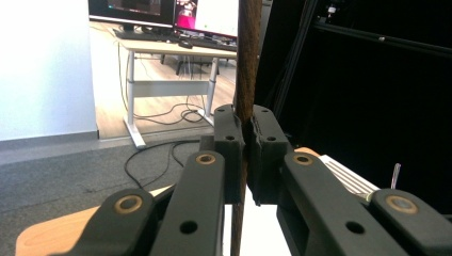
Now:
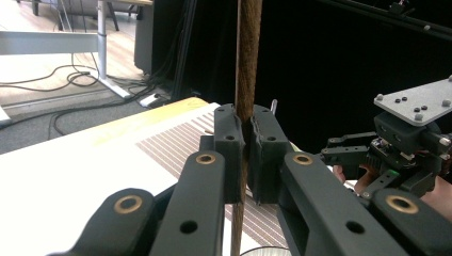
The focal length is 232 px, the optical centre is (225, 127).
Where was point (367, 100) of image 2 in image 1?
out of view
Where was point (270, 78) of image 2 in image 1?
[372, 128]
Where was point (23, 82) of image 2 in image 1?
[153, 116]
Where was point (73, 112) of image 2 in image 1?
[185, 143]
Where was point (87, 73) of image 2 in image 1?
[196, 110]
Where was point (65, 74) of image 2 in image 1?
[180, 111]
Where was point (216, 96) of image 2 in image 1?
[310, 140]
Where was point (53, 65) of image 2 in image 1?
[172, 103]
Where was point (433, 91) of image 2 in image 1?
out of view
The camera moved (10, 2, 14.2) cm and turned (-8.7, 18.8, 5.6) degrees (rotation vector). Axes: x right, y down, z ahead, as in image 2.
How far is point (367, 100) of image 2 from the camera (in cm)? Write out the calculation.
Match in image 1: out of view, so can't triangulate
Depth: about 112.5 cm
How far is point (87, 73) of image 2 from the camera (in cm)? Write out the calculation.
Match in image 1: (196, 110)
Lens distortion: small
Corrected for the turn = (196, 110) rotated by (8.7, -18.8, -5.6) degrees = (107, 77)
Disparity in x = 107 - 87 = 20 px
Pixels from centre = 107 - 225 = -118 px
Depth = (focal length * move right - pixels from centre * move ahead) / disparity = (232 * 10 - (-118) * 14.2) / 20 = (2320 - (-1675.6)) / 20 = 3995.6 / 20 = 199.8 cm
